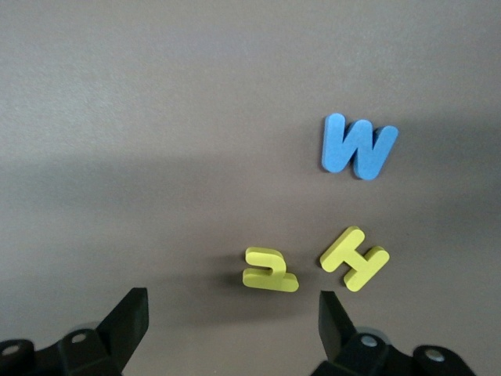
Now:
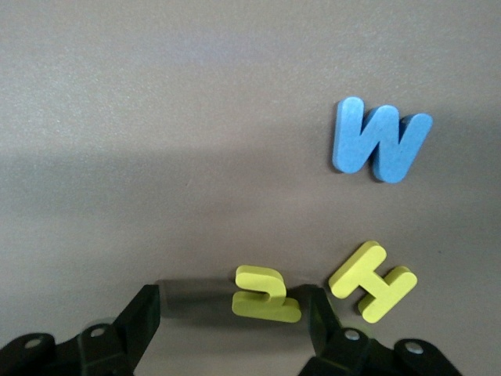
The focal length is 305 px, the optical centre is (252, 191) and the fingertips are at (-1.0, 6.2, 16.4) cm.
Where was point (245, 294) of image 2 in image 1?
[253, 270]
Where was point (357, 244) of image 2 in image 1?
[342, 229]
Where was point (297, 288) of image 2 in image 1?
[295, 264]
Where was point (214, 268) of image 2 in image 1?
[228, 248]
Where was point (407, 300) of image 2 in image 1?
[382, 273]
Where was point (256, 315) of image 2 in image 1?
[262, 286]
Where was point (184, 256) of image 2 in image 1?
[203, 239]
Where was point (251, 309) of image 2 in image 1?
[258, 282]
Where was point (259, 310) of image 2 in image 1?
[264, 282]
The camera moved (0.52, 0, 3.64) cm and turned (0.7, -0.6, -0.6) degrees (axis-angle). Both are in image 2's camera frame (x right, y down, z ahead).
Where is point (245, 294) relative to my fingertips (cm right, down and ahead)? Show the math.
In image 1: (253, 270)
Lens distortion: small
With the camera's turn undone = (253, 270) rotated by (-0.7, 0.6, 0.6) degrees = (255, 274)
Disparity in y = 274 - 294 = -20 px
Pixels from centre = 274 - 191 = 83 px
Depth = (focal length * move down - pixels from centre * move ahead) / disparity = (305 * 0 - 83 * 3.64) / (-20) = (0 - 302.12) / (-20) = -302.12 / (-20) = 15.1 cm
Right of the camera = (x - centre x) * depth / focal length = (245 - 252) * 15.1 / 305 = -0.3 cm
Down from the camera = (y - centre y) * depth / focal length = (294 - 191) * 15.1 / 305 = 5.1 cm
Offset = (right, down, depth) - fingertips = (-0.3, 5.1, 15.1) - (-1.0, 6.2, 16.4) = (0.7, -1.1, -1.3) cm
Between the fingers? maybe
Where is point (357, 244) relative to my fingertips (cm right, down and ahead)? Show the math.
In image 1: (342, 229)
Lens distortion: small
With the camera's turn undone = (342, 229) rotated by (-0.7, 0.6, 0.6) degrees = (345, 234)
Disparity in x = 345 - 357 = -12 px
Pixels from centre = 345 - 252 = 93 px
Depth = (focal length * move right - pixels from centre * move ahead) / disparity = (305 * 0.52 - 93 * 3.64) / (-12) = (158.6 - 338.52) / (-12) = -179.92 / (-12) = 15.0 cm
Right of the camera = (x - centre x) * depth / focal length = (357 - 252) * 15.0 / 305 = 5.2 cm
Down from the camera = (y - centre y) * depth / focal length = (244 - 191) * 15.0 / 305 = 2.6 cm
Offset = (right, down, depth) - fingertips = (5.2, 2.6, 15.0) - (-1.0, 6.2, 16.4) = (6.2, -3.6, -1.4) cm
Between the fingers? no
